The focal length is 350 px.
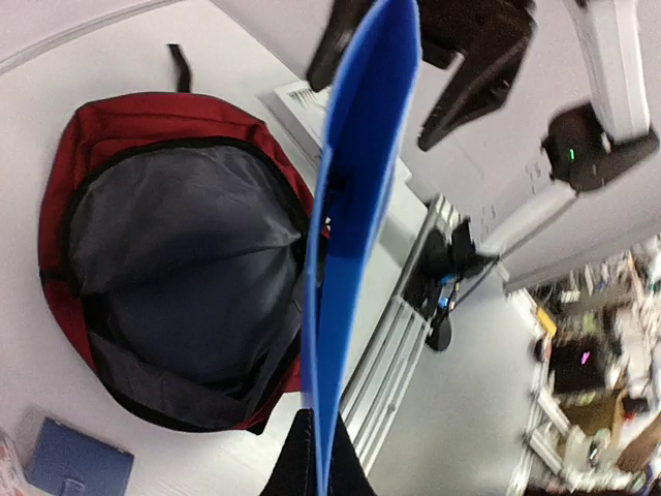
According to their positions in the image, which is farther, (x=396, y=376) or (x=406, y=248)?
(x=406, y=248)

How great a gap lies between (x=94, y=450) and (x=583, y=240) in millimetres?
920

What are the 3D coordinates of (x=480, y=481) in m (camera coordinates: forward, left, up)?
(0.529, -0.311, -0.467)

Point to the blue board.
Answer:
[356,207]

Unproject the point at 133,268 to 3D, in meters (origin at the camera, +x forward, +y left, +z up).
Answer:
(0.344, 0.204, -0.029)

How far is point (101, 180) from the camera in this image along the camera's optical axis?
0.337 metres

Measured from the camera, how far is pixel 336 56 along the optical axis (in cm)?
18.6

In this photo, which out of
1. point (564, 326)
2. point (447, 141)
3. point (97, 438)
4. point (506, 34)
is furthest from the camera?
point (564, 326)

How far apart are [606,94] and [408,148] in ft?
1.570

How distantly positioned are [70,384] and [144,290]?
138 millimetres

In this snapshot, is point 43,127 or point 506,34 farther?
point 43,127

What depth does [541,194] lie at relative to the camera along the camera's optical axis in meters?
0.380

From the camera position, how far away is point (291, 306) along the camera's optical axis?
0.431m

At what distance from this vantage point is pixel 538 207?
0.396 meters

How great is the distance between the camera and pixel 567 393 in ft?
6.663

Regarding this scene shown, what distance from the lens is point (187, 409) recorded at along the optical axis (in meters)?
0.312

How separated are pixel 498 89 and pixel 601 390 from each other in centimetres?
289.6

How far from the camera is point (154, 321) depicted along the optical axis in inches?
13.95
